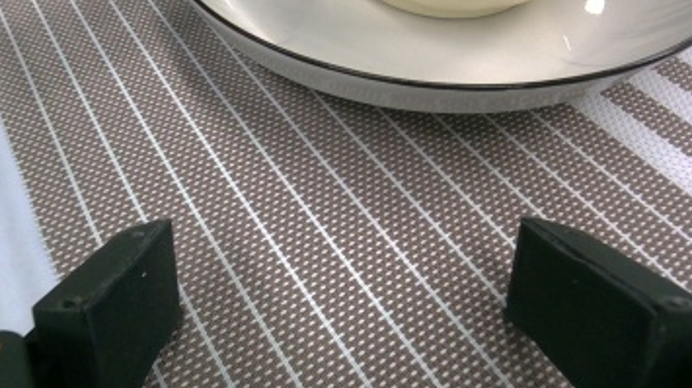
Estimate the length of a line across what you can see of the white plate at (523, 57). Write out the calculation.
Actual span: about 10.7 cm
Edges: (236, 47), (685, 47)
Span in pixels = 685 - 236 = 449 px
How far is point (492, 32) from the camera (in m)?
0.137
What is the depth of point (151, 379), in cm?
9.5
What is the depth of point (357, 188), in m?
0.118
